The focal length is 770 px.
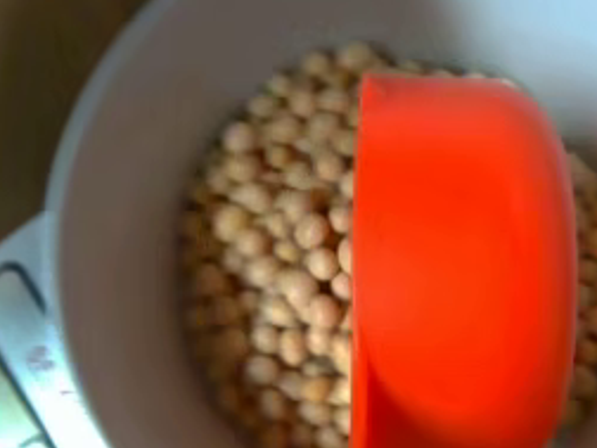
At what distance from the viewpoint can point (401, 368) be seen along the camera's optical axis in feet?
0.294

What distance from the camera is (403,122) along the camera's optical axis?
0.100 m

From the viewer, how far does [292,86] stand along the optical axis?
0.163 m

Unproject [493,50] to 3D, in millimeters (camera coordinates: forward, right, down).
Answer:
(156, 39, -34)

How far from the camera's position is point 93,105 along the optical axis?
0.134m

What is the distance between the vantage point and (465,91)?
0.106 m

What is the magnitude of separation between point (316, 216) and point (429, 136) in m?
0.059

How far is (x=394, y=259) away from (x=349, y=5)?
0.257 ft

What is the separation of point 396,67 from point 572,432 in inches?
3.32

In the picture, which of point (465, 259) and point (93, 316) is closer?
point (465, 259)

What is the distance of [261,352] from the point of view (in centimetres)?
15.5

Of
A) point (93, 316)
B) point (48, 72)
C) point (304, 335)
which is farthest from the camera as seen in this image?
point (48, 72)

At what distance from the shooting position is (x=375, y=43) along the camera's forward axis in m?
0.163

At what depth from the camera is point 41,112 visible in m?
0.229

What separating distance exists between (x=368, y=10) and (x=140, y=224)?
0.061 m

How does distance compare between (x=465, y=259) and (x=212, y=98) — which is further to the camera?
(x=212, y=98)

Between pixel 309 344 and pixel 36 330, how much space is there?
0.256 feet

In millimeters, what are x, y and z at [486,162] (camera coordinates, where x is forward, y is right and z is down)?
(95, 24, -8)

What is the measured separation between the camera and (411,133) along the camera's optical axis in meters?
0.098

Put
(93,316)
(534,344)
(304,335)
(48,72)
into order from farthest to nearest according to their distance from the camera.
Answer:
(48,72), (304,335), (93,316), (534,344)

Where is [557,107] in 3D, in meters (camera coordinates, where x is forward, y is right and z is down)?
(0.155, 0.052, -0.023)

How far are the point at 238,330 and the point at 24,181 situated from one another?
0.101 metres
